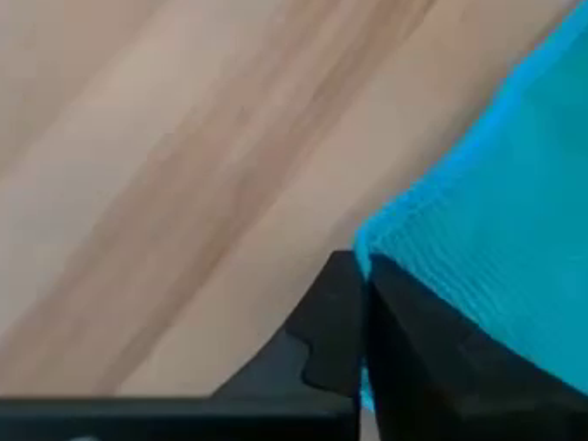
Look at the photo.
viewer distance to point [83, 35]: 0.120 meters
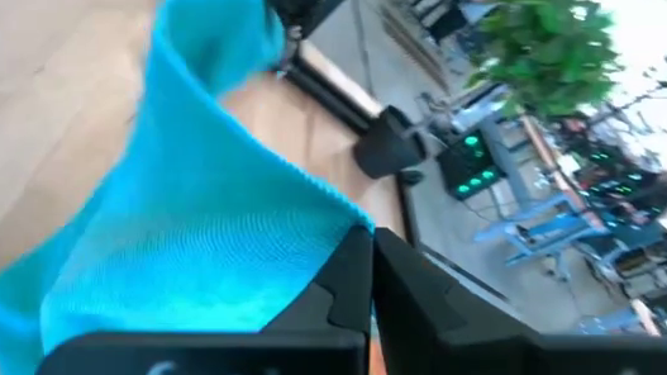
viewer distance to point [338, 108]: 0.785 meters
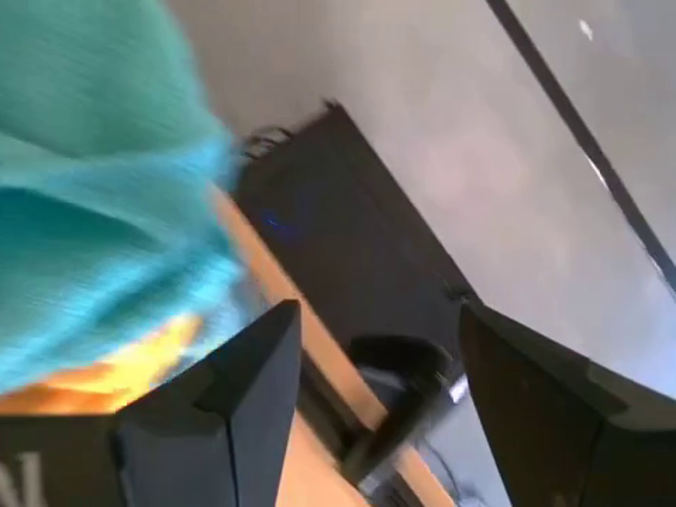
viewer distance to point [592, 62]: 1.452 meters
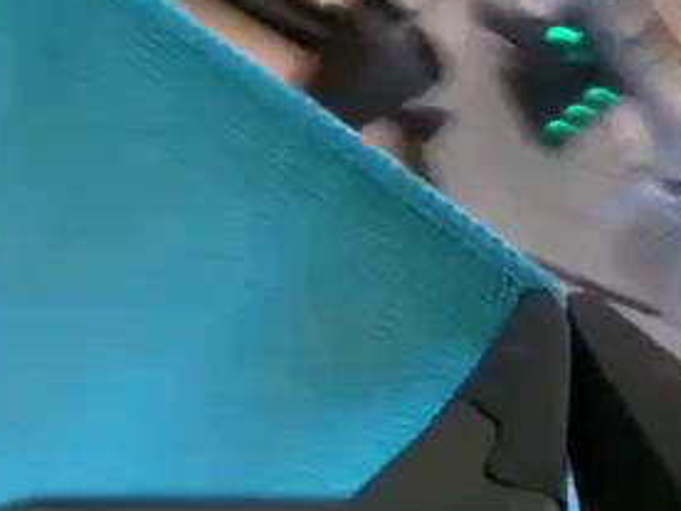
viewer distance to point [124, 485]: 0.139 meters
